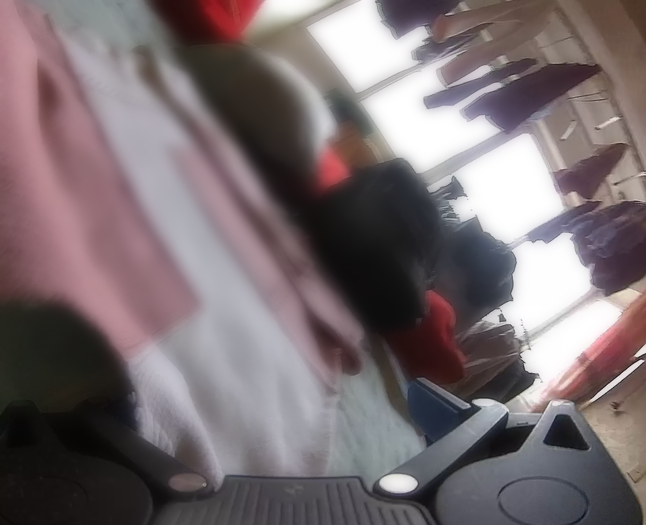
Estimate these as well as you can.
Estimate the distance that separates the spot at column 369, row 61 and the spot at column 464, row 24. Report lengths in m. In the real scene, the spot at column 369, row 61 and the spot at column 464, row 24 are separated by 1.20 m, point to point.
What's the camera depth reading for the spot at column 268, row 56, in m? The spot at column 268, row 56 has a depth from the camera of 0.84 m.
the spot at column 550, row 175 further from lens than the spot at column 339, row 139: yes
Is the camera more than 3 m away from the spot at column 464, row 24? no
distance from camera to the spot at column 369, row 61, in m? The camera sees the spot at column 369, row 61 at a depth of 2.46 m.
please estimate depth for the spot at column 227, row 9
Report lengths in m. The camera depth at the spot at column 227, row 9 is 0.99 m.
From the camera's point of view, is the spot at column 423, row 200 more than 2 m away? no
